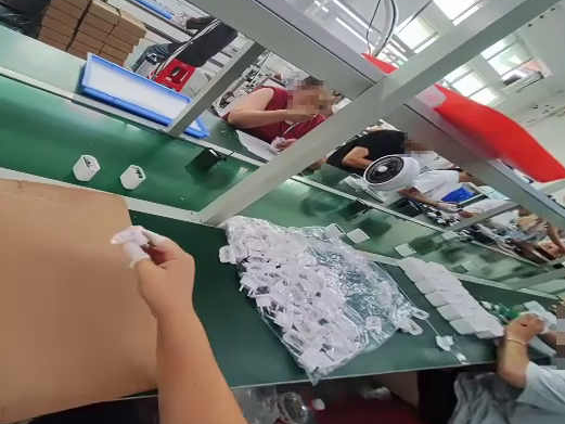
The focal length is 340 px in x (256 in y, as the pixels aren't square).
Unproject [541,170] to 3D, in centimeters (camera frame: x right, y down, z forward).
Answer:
(46.0, -11.2, 83.7)

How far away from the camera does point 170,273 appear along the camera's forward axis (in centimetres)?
37.4

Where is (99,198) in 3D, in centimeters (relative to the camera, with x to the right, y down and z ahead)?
(-31.4, -2.7, 54.0)

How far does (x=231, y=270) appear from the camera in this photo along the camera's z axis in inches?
26.28

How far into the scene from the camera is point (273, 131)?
1597 mm

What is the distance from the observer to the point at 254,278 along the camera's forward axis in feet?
2.198

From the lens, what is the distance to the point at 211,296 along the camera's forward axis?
61.7 cm

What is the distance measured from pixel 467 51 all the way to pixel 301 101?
45.22 inches

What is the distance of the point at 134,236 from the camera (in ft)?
1.257

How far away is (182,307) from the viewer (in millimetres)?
365

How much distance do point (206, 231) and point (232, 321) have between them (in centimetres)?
23.8

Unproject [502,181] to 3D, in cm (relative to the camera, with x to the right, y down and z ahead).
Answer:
(53.3, -11.2, 111.6)

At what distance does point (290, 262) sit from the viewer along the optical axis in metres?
0.790

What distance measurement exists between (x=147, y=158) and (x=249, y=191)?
1.272 ft

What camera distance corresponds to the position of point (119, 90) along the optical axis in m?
0.887
